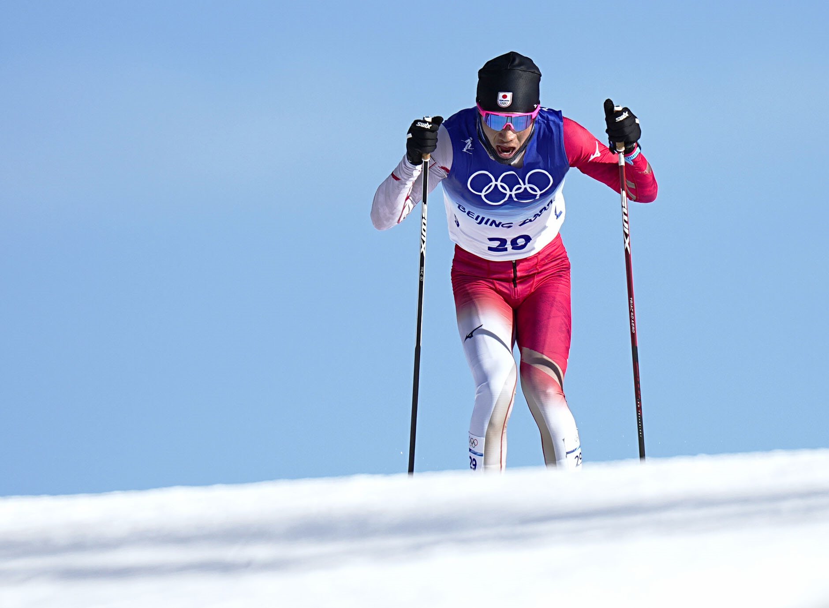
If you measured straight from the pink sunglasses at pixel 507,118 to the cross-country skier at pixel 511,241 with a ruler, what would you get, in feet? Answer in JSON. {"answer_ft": 1.2}
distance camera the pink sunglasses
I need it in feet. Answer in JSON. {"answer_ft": 12.1}
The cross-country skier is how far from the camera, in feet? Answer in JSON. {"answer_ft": 12.6}
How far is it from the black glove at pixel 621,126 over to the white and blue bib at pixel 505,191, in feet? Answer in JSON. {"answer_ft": 1.2}
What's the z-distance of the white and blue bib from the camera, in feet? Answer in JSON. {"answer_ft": 12.3}
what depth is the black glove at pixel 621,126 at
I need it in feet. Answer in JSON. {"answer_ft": 12.3}
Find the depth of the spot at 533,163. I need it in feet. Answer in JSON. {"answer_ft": 12.3}
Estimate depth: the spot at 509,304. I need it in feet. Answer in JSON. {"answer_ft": 12.6}
